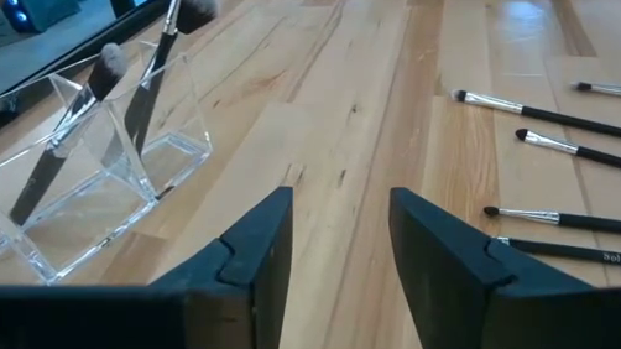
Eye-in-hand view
[request] With a gradient filter shading the lower part of the frame, which of the handle seen at 583,222 or the makeup brush seen at 525,135 receives heavier shading?
[reply] the handle
[request] Which direction in the camera image, left or right, would you advise sending the gripper so it ends up farther from the makeup brush seen at 525,135?
[reply] left
[request] Pushing the handle seen at 583,222 from its right side in the image, would it travel toward the edge or the middle of the photo?
[reply] the middle
[request] From which side should air be blown at the handle seen at 583,222 to move it toward the photo's middle, left or right?
[reply] right
